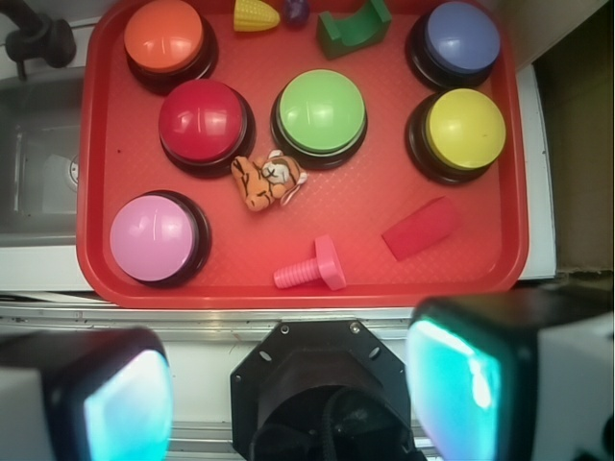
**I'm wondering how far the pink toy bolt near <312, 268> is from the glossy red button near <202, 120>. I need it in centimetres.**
Approximately 15.0 cm

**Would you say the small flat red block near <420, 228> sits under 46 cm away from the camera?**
Yes

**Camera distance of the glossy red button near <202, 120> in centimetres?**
Approximately 25.4 cm

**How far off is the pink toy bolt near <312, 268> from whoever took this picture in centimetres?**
Approximately 26.1 cm

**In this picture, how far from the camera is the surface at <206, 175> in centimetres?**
Approximately 28.4 cm

